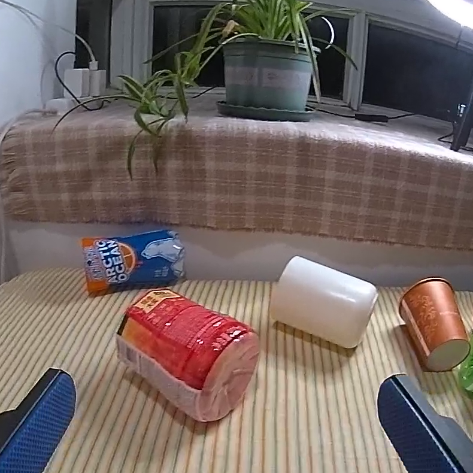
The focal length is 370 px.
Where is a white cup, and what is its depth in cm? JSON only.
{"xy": [315, 299], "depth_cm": 34.8}
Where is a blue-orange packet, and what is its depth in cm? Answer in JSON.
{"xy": [146, 258], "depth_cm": 42.3}
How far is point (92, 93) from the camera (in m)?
0.584
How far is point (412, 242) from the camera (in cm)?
45.5
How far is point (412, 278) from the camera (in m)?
0.485
